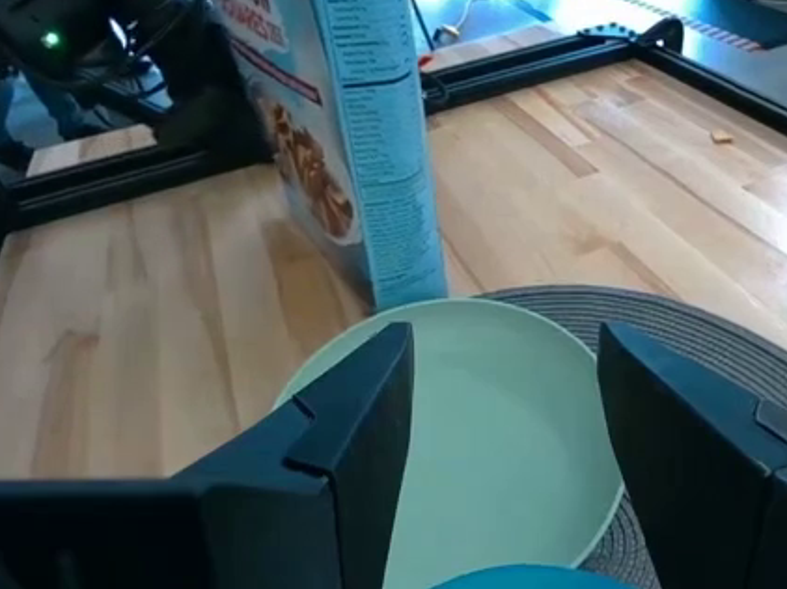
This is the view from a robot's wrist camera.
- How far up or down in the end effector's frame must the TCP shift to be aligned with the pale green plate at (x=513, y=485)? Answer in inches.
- down: 6.8in
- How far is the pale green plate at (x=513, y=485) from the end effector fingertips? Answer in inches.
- 9.6in
